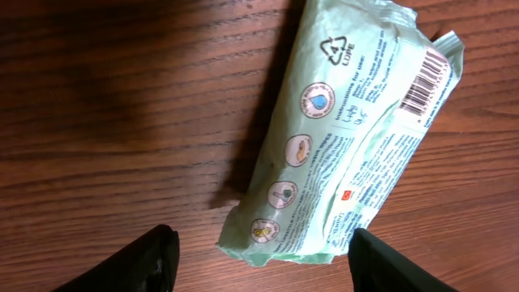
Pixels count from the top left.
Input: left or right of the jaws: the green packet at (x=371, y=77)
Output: I'd say right.
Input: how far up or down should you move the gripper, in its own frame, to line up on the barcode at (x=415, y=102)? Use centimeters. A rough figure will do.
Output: You'd move 4cm up.
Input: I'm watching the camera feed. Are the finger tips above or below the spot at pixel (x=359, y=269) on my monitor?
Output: The finger tips appear above the spot at pixel (x=359, y=269) in the photo.
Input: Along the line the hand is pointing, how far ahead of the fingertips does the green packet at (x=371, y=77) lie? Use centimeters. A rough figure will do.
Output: The green packet at (x=371, y=77): 2cm.
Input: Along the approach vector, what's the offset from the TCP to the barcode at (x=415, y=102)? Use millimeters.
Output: Approx. 29mm.
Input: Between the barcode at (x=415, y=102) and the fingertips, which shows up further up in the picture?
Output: The barcode at (x=415, y=102) is further up in the picture.
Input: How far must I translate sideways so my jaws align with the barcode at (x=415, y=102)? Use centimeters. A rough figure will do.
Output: 6cm right, approximately.
